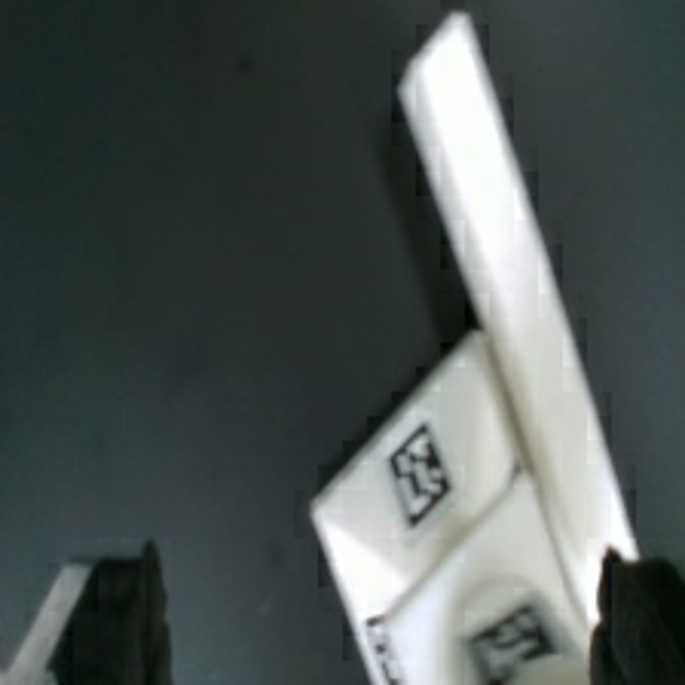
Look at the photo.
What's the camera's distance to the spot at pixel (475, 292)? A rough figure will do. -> about 8 in
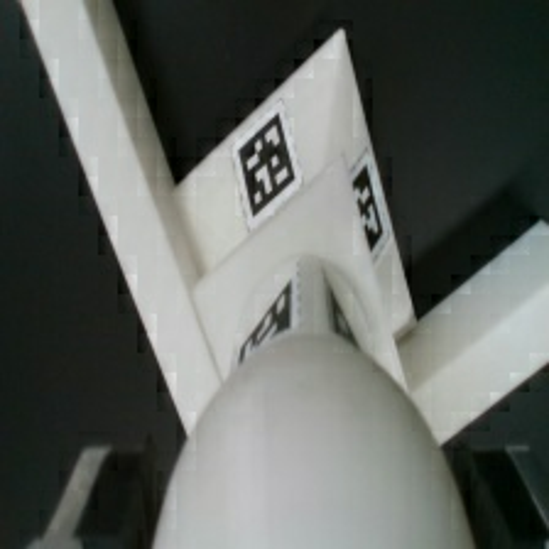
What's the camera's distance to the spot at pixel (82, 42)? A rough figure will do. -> about 6 in
